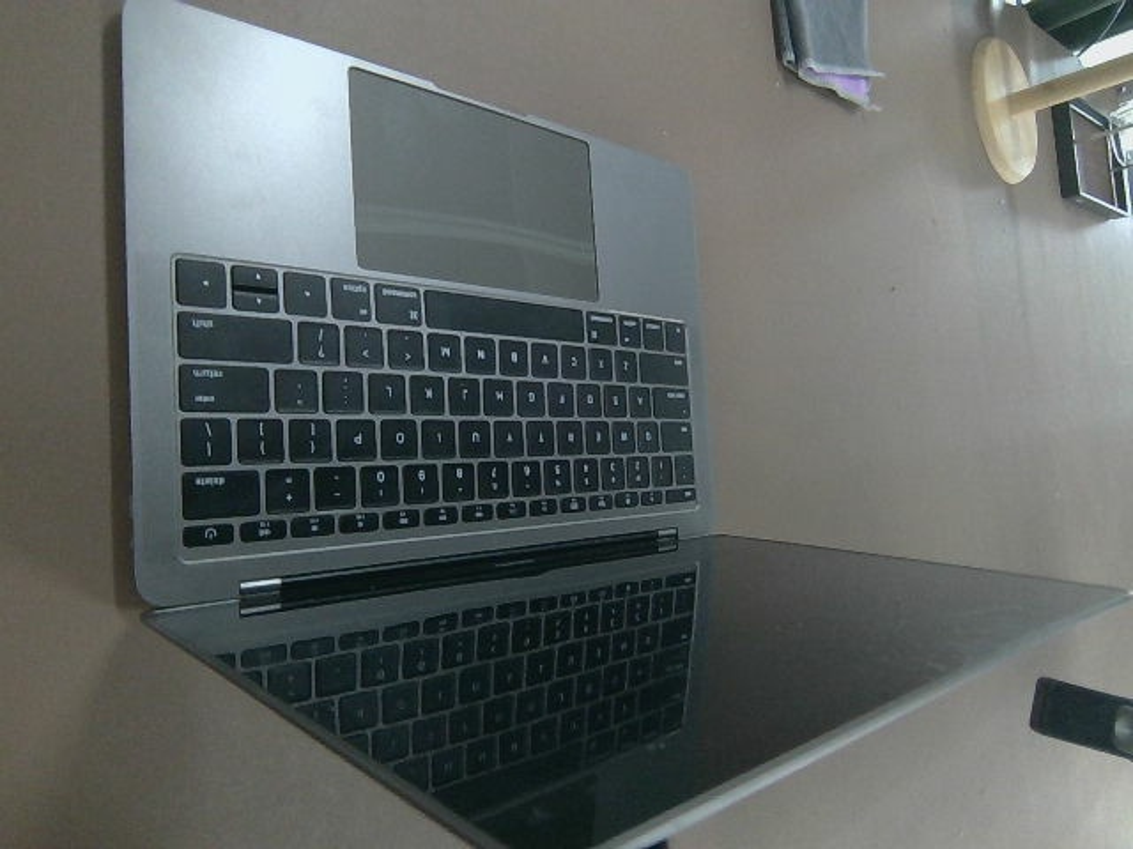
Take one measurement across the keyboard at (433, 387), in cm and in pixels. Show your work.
Actual span: about 10.3 cm
Endpoints: (430, 288), (439, 527)
Apparent span = sqrt((439 - 430)^2 + (527 - 288)^2) = 239 px
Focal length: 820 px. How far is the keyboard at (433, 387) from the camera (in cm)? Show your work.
Distance = focal length * actual span / apparent span = 820 * 10.3 / 239 = 35.3 cm
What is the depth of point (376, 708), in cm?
18.3
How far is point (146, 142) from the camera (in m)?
0.284
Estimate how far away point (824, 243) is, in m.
0.601
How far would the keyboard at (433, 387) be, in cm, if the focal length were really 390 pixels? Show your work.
Distance = focal length * actual span / apparent span = 390 * 10.3 / 239 = 16.8 cm
